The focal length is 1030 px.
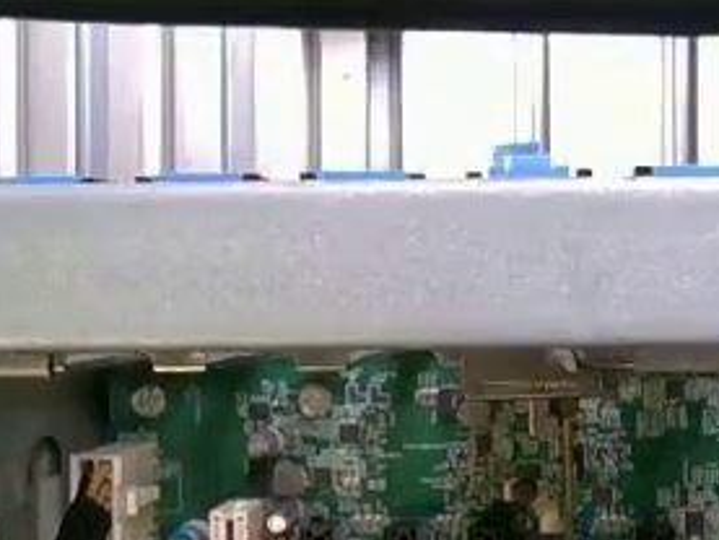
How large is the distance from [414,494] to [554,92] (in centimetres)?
11.1

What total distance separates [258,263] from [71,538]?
130 mm

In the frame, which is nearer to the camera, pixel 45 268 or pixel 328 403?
pixel 45 268

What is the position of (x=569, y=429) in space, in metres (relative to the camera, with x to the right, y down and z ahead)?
(0.051, 0.039, 0.244)

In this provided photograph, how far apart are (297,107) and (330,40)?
0.066ft

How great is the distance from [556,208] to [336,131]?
183mm

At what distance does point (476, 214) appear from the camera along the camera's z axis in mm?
100

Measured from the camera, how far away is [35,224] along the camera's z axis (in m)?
0.108

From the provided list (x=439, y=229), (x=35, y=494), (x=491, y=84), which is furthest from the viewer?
(x=491, y=84)

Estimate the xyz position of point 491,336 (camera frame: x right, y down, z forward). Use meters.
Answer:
(0.013, 0.007, 0.100)

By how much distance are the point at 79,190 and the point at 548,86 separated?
0.184 m

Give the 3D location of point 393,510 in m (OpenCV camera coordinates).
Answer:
(0.009, 0.060, 0.254)

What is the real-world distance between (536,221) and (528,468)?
160 mm

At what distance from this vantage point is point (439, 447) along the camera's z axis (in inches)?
9.93

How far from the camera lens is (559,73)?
269 mm

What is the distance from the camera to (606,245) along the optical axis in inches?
3.85

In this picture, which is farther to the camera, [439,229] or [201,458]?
[201,458]

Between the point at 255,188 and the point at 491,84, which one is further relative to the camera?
the point at 491,84

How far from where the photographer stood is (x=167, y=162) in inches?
11.18

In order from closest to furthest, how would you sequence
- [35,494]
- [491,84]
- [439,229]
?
[439,229], [35,494], [491,84]

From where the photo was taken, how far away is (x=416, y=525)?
24.6 cm

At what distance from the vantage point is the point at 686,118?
0.263m

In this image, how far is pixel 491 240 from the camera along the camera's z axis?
10.0cm
